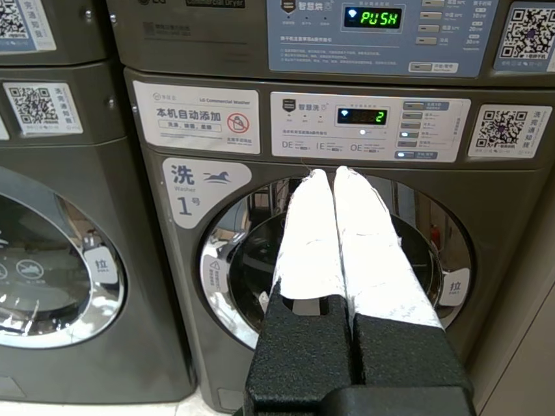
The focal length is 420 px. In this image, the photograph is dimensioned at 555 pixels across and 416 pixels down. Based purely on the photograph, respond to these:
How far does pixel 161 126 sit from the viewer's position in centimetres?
66.4

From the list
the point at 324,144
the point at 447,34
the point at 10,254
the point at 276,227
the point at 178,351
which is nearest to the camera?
the point at 447,34

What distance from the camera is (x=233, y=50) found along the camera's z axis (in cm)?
56.5

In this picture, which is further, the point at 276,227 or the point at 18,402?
the point at 18,402

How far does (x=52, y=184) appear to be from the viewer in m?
0.770

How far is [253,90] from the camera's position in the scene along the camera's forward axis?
599 millimetres

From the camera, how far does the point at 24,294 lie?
97.2cm

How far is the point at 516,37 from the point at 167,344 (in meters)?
0.986

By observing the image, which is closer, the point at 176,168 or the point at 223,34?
the point at 223,34

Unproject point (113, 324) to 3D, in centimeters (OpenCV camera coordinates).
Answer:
(-38.4, 27.4, 101.6)

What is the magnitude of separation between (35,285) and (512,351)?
3.524 ft

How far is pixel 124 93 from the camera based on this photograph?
701mm

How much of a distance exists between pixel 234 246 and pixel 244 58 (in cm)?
36.2

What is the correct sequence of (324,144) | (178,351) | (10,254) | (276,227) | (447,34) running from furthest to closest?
1. (178,351)
2. (10,254)
3. (276,227)
4. (324,144)
5. (447,34)

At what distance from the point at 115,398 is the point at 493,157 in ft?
3.813

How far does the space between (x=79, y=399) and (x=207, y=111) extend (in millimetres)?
1023

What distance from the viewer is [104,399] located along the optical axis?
1.228 meters

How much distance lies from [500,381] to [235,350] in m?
0.645

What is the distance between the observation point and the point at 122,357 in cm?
109.8

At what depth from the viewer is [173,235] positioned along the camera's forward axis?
0.816 metres

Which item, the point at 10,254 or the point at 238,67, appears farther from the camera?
the point at 10,254

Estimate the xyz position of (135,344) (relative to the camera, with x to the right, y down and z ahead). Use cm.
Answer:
(-34.9, 33.6, 106.5)

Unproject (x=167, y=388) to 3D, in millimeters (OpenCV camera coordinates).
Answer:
(-306, 504, 1203)
